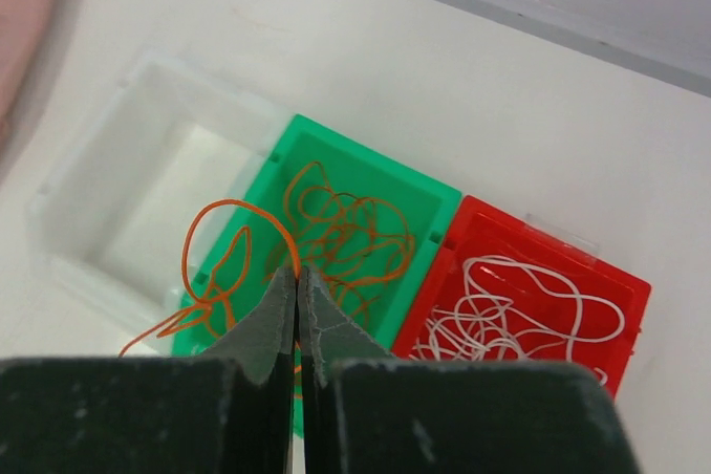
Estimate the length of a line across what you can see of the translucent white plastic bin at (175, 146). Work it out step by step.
True size ≈ 17.5 cm
Opposite edges: (79, 295), (210, 78)
Size in pixels = √((210 − 79)² + (295 − 78)²) = 253 px
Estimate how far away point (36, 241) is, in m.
0.30
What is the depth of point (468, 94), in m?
0.39
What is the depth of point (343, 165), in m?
0.30
